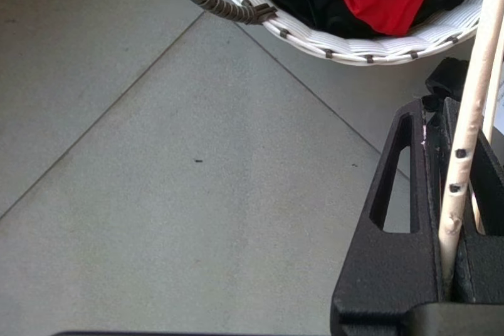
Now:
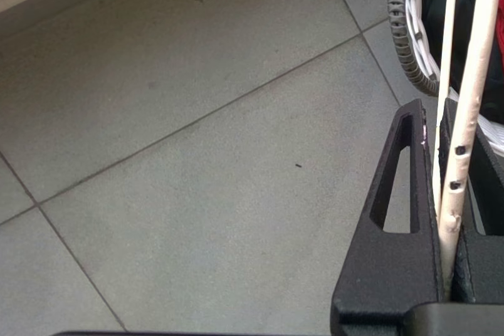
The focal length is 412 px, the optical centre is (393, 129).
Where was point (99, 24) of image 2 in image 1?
out of view
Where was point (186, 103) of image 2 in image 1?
[46, 137]
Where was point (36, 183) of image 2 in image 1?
out of view
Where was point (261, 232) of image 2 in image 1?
[186, 241]
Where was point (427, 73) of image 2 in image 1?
[238, 0]
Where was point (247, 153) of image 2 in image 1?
[138, 167]
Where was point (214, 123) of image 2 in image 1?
[87, 148]
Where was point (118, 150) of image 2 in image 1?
out of view
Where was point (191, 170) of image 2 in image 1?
[82, 205]
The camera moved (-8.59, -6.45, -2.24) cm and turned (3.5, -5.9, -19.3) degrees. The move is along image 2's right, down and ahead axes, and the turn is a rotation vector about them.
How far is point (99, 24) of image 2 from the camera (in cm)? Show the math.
Same point in image 1: out of view, so can't triangulate
Depth by eye: about 63.3 cm
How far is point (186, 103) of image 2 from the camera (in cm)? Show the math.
Same point in image 1: (46, 137)
Lens distortion: small
With the camera's turn undone = (46, 137) rotated by (-3.5, 5.9, 19.3) degrees = (125, 61)
Disparity in x = 125 - 186 = -61 px
Pixels from centre = 125 - 393 = -268 px
Depth = (focal length * move right - pixels from centre * move ahead) / disparity = (412 * (-8.59) - (-268) * (-2.24)) / (-61) = (-3539.08 - 600.32) / (-61) = -4139.4 / (-61) = 67.9 cm
